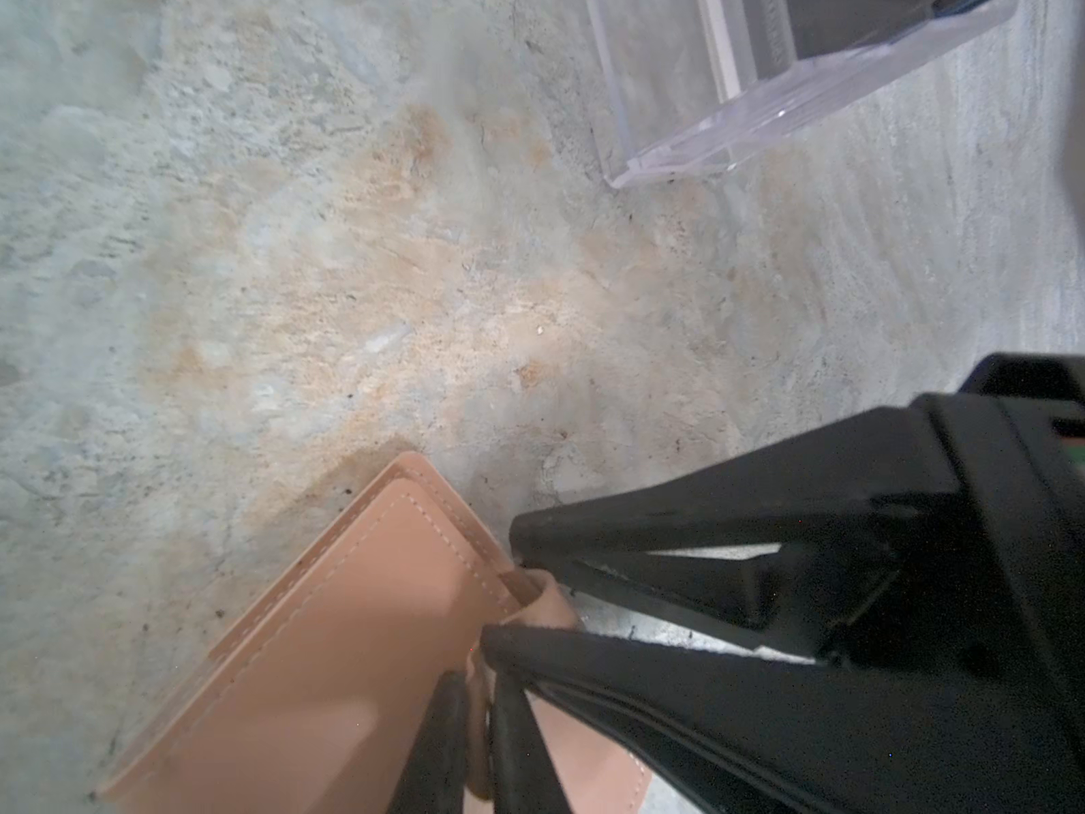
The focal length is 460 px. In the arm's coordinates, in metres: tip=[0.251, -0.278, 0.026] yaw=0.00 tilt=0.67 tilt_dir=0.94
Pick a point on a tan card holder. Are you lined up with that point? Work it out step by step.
Tan card holder: at (339, 669)
Going straight down, the gripper lands at: (445, 661)
Error right in the picture ≈ -0.024 m
Error up in the picture ≈ 0.002 m
Picture right, in the arm's axes = (cos(yaw), sin(yaw)) = (cos(0.00), sin(0.00)) = (1.000, 0.000)
Picture up, in the arm's axes = (-sin(yaw), cos(yaw)) = (0.000, 1.000)
Move = error right × picture right + error up × picture up = -0.024 × (1.000, 0.000) + 0.002 × (0.000, 1.000) = (-0.024, 0.002) m
New position = tip + move = (0.251, -0.278) + (-0.024, 0.002) = (0.227, -0.276) m
Distance to move = √((-0.024)² + 0.002²) = 0.024 m
Lined up (within 0.02 m)? 0.024 ≥ 0.02, so no
